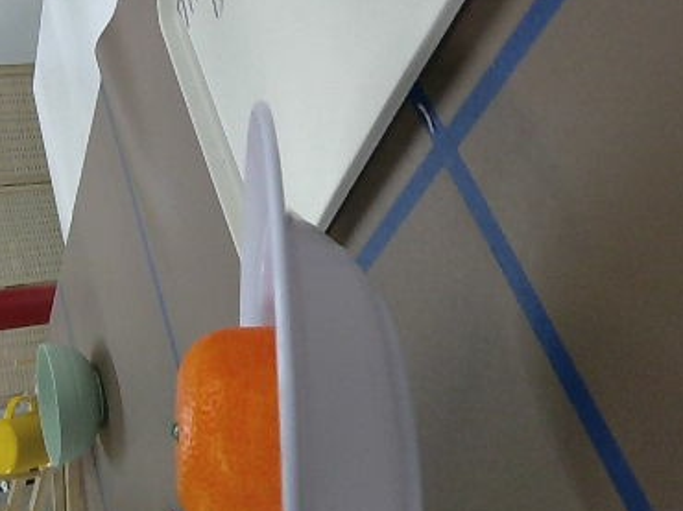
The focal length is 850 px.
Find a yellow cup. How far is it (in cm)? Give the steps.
Pixel: (13, 443)
Endpoints: (6, 408), (20, 473)
Span in pixels = sqrt((20 - 6)**2 + (473 - 408)**2) = 66 px
Actual span ~ 7.9 cm
Depth = focal length * actual span / span in pixels = 850 * 7.9 / 66 = 101.7 cm
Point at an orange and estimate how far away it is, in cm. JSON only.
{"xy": [227, 384], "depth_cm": 21.9}
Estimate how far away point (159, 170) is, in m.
0.69
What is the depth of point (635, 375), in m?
0.26
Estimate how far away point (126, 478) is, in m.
0.88
